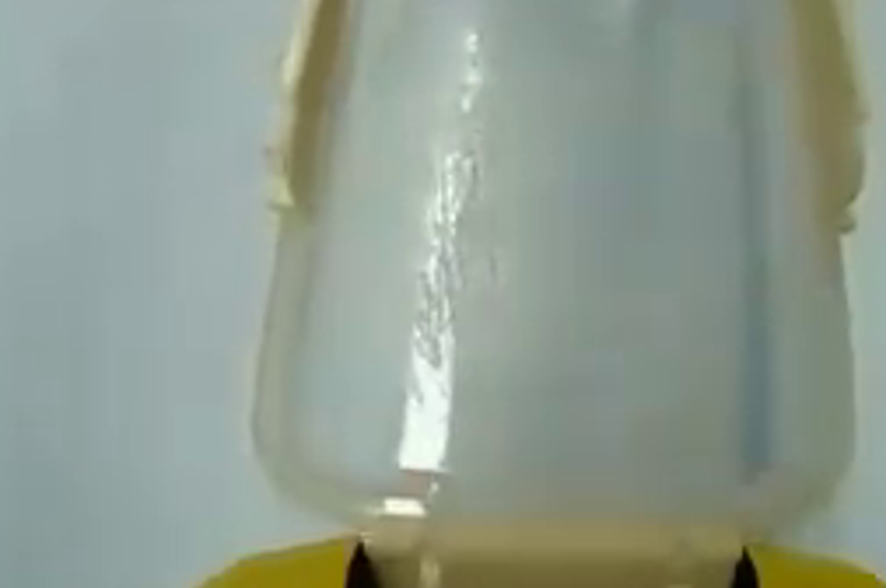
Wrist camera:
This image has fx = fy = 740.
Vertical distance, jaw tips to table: 104 millimeters.
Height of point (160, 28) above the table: 0 millimeters.
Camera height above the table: 237 millimeters.
